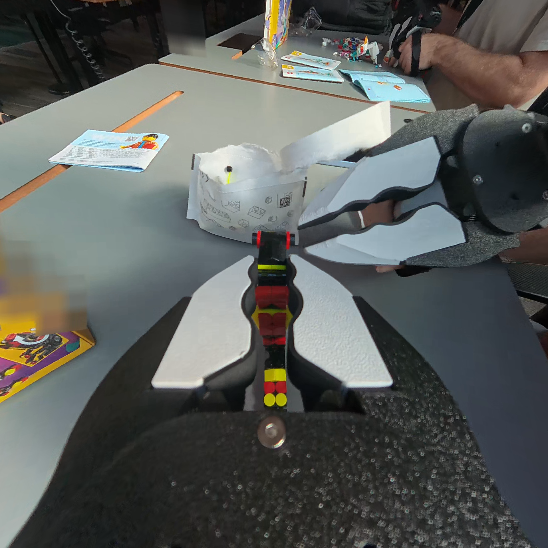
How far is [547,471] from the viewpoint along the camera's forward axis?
0.160 meters

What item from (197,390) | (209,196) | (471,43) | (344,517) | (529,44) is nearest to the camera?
(344,517)

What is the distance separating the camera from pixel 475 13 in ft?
2.224

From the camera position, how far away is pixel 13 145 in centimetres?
33.9

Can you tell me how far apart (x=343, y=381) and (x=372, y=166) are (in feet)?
0.401

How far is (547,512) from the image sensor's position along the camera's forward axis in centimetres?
14.7

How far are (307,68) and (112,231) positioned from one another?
780 millimetres

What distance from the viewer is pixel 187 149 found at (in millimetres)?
373

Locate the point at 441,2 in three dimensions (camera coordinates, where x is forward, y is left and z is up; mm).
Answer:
(864, -629, 1021)

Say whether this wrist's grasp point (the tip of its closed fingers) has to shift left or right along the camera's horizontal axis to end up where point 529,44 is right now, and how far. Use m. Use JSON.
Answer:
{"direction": "right", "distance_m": 0.635}

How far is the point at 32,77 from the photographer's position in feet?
7.503

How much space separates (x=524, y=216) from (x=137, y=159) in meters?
0.416

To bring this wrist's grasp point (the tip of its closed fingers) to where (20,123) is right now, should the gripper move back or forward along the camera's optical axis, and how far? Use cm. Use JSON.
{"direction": "forward", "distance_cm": 23.5}

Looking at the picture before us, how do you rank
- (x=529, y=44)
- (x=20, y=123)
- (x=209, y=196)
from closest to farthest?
(x=209, y=196) → (x=20, y=123) → (x=529, y=44)

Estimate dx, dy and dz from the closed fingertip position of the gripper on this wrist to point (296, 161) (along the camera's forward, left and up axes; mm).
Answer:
(26, -17, 74)

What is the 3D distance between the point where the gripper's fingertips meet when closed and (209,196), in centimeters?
10.4

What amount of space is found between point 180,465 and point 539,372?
30.1 centimetres

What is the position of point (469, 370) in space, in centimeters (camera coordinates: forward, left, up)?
(19.8, -16.8, -8.3)

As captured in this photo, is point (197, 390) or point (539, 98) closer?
point (197, 390)

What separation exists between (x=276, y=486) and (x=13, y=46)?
502.1cm

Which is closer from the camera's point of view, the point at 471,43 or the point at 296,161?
the point at 296,161

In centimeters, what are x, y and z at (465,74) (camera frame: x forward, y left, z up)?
(67.0, -55.8, 58.2)

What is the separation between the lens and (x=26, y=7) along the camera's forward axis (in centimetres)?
120.8

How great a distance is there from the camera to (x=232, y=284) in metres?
0.102

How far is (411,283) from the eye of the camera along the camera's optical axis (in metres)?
0.250

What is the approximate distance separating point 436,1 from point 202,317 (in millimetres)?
1139

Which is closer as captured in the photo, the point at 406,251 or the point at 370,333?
the point at 370,333
